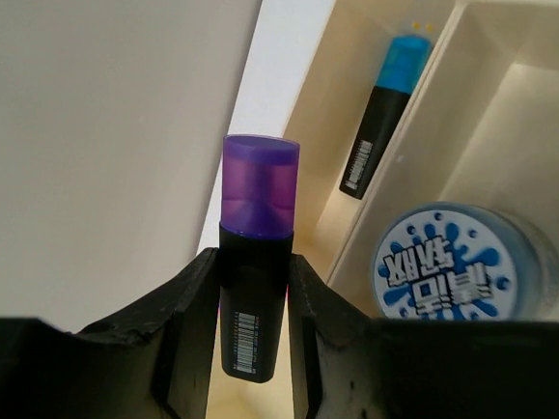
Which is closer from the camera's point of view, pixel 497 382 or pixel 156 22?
pixel 497 382

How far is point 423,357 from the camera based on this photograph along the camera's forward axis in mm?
32

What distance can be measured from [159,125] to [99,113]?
53mm

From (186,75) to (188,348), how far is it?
1.019ft

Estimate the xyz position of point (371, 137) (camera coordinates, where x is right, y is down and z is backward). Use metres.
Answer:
(0.060, -0.047, -0.253)

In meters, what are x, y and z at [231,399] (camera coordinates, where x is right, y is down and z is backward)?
(-0.042, 0.165, -0.322)

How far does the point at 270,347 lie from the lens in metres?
0.14

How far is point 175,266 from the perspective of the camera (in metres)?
0.40

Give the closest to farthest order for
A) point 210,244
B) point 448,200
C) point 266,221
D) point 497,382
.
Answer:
point 497,382, point 266,221, point 448,200, point 210,244

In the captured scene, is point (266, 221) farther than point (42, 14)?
No

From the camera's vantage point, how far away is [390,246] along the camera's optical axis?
175 millimetres

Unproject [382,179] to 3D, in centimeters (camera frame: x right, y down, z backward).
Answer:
(5.0, -1.5, -18.6)

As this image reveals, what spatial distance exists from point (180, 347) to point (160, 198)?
313mm

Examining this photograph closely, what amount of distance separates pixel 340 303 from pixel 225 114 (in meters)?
0.32

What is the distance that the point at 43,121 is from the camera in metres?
0.27

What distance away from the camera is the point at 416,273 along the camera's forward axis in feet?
0.54

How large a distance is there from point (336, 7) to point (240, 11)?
6.86 inches

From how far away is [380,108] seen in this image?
24.8 cm

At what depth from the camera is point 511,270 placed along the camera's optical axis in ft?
0.46

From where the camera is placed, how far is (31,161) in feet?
0.91

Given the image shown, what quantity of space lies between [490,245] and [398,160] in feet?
0.20

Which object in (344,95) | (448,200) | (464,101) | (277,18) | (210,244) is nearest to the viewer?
(464,101)

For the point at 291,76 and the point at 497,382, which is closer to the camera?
the point at 497,382
